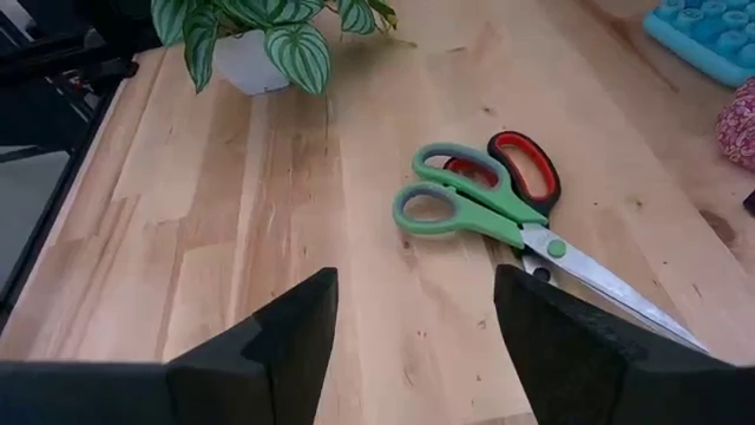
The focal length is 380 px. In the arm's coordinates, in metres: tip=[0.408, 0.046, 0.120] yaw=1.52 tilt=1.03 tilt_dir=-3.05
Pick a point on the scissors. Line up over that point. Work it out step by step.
Scissors: at (493, 213)
Spot straight below the gripper: (448, 388)
Error right in the image ≈ 0.040 m
Error up in the image ≈ 0.098 m
Image right, in the arm's axes = (cos(yaw), sin(yaw)) = (cos(1.52), sin(1.52)) = (0.051, 0.999)
Image up, in the arm's axes = (-sin(yaw), cos(yaw)) = (-0.999, 0.051)
Move = error right * image right + error up * image up = 0.040 * (0.051, 0.999) + 0.098 * (-0.999, 0.051) = (-0.096, 0.045) m
Goal = tip + move = (0.408, 0.046) + (-0.096, 0.045) = (0.312, 0.091) m
Distance to move = sqrt((-0.096)^2 + 0.045^2) = 0.106 m
Already lined up (within 0.02 m)? 0.106 >= 0.02, so no
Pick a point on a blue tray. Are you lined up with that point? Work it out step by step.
Blue tray: at (703, 28)
Spot straight below the gripper: (448, 388)
Error right in the image ≈ 0.223 m
Error up in the image ≈ 0.243 m
Image right, in the arm's axes = (cos(yaw), sin(yaw)) = (cos(1.52), sin(1.52)) = (0.051, 0.999)
Image up, in the arm's axes = (-sin(yaw), cos(yaw)) = (-0.999, 0.051)
Move = error right * image right + error up * image up = 0.223 * (0.051, 0.999) + 0.243 * (-0.999, 0.051) = (-0.231, 0.235) m
Goal = tip + move = (0.408, 0.046) + (-0.231, 0.235) = (0.177, 0.281) m
Distance to move = sqrt((-0.231)^2 + 0.235^2) = 0.330 m
Lined up (within 0.02 m)? 0.330 >= 0.02, so no
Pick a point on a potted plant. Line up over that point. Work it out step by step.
Potted plant: at (263, 36)
Spot straight below the gripper: (448, 388)
Error right in the image ≈ -0.123 m
Error up in the image ≈ 0.268 m
Image right, in the arm's axes = (cos(yaw), sin(yaw)) = (cos(1.52), sin(1.52)) = (0.051, 0.999)
Image up, in the arm's axes = (-sin(yaw), cos(yaw)) = (-0.999, 0.051)
Move = error right * image right + error up * image up = -0.123 * (0.051, 0.999) + 0.268 * (-0.999, 0.051) = (-0.274, -0.109) m
Goal = tip + move = (0.408, 0.046) + (-0.274, -0.109) = (0.134, -0.063) m
Distance to move = sqrt((-0.274)^2 + (-0.109)^2) = 0.295 m
Already lined up (within 0.02 m)? 0.295 >= 0.02, so no
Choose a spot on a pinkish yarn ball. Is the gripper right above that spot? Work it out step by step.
Pinkish yarn ball: at (735, 125)
Spot straight below the gripper: (448, 388)
Error right in the image ≈ 0.193 m
Error up in the image ≈ 0.137 m
Image right, in the arm's axes = (cos(yaw), sin(yaw)) = (cos(1.52), sin(1.52)) = (0.051, 0.999)
Image up, in the arm's axes = (-sin(yaw), cos(yaw)) = (-0.999, 0.051)
Move = error right * image right + error up * image up = 0.193 * (0.051, 0.999) + 0.137 * (-0.999, 0.051) = (-0.127, 0.200) m
Goal = tip + move = (0.408, 0.046) + (-0.127, 0.200) = (0.281, 0.246) m
Distance to move = sqrt((-0.127)^2 + 0.200^2) = 0.237 m
Lined up (within 0.02 m)? 0.237 >= 0.02, so no
